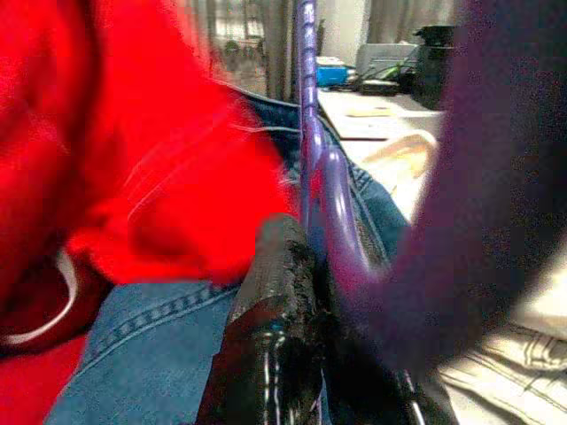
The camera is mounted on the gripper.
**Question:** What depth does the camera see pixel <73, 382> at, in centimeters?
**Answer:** 18.5 centimeters

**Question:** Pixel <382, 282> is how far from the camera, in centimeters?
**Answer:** 6.2 centimeters

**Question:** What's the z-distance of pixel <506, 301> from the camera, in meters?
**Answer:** 0.048 meters

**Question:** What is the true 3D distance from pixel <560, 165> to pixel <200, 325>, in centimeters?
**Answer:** 20.5 centimeters

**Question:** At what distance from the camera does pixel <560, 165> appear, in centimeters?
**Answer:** 3.9 centimeters

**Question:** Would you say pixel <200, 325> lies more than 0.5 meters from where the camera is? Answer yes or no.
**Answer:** no

